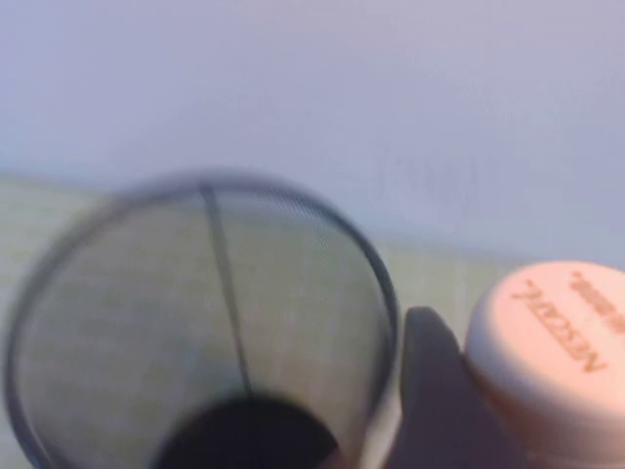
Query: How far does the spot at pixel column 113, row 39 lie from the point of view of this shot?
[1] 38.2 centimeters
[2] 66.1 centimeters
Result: 2
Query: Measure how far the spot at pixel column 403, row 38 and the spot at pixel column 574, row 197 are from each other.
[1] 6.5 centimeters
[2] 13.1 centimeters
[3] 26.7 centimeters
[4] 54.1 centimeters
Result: 3
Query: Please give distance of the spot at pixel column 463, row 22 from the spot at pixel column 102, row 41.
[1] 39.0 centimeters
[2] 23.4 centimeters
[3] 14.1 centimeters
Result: 1
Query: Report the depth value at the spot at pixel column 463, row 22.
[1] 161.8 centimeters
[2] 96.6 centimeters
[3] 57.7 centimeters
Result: 3
